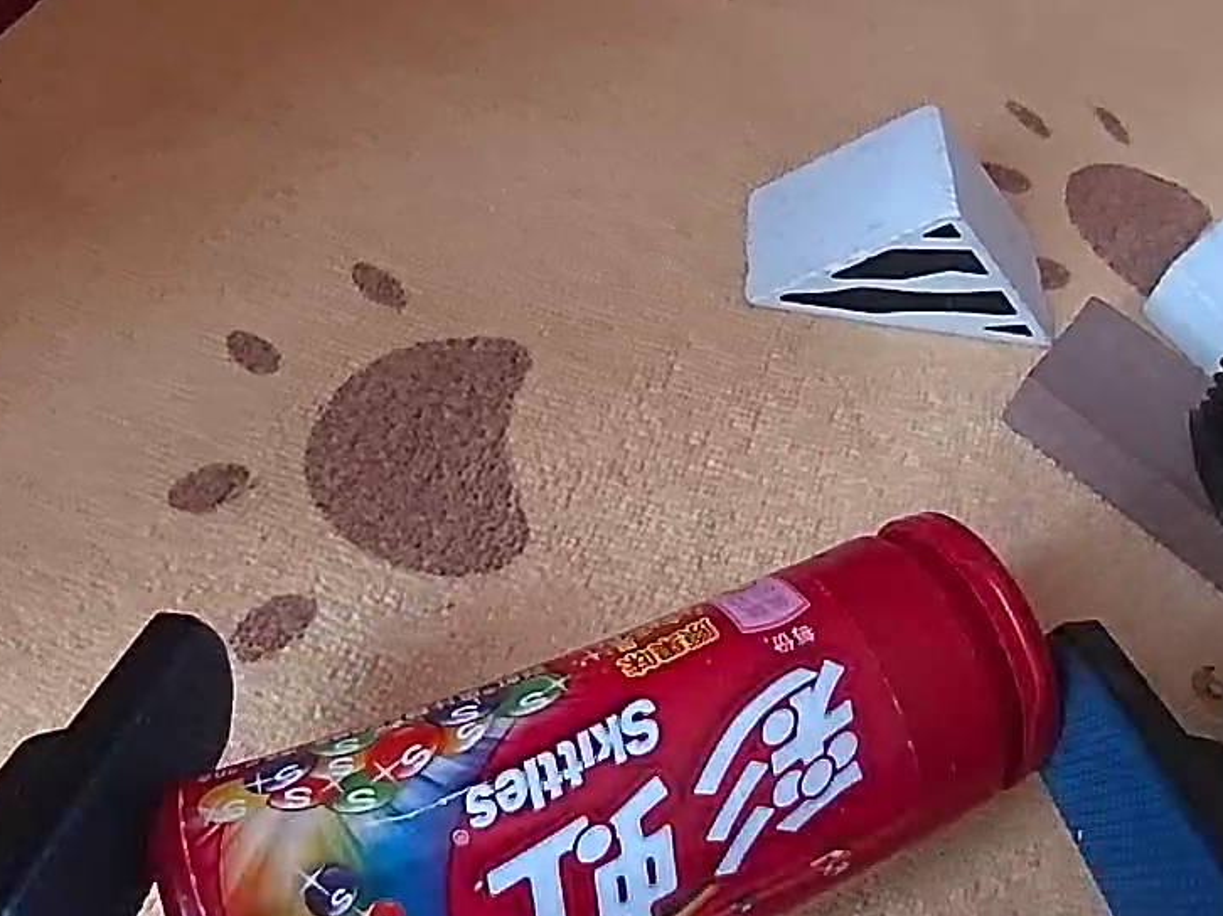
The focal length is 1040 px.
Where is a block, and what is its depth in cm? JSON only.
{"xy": [888, 229], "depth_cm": 16.7}
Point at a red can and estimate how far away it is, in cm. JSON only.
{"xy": [411, 889], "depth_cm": 8.0}
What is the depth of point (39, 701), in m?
0.125
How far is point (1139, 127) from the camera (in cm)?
22.8
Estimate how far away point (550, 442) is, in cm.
16.1
